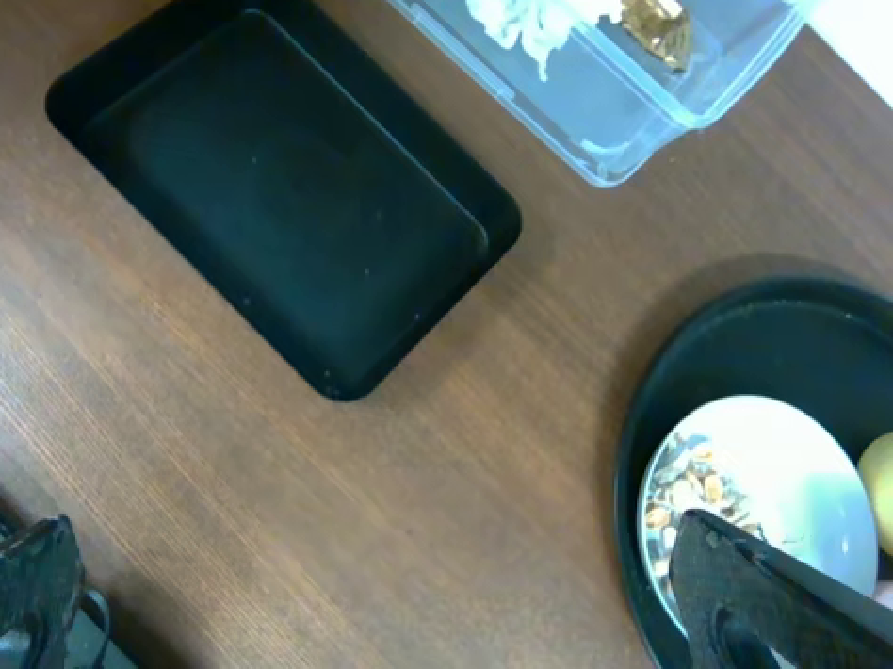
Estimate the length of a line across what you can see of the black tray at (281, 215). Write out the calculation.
Actual span ≈ 19.0 cm
Edge pixels: (189, 260), (379, 69)
Apparent span = √((379 - 189)² + (260 - 69)²) = 269 px
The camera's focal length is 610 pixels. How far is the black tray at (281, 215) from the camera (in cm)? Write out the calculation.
Depth = focal length · actual span / apparent span = 610 · 19.0 / 269 = 43.1 cm
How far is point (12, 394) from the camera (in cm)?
36.2
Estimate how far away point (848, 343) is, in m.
0.48
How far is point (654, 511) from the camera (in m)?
0.41
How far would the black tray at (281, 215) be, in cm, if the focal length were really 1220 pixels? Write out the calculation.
Depth = focal length · actual span / apparent span = 1220 · 19.0 / 269 = 86.2 cm
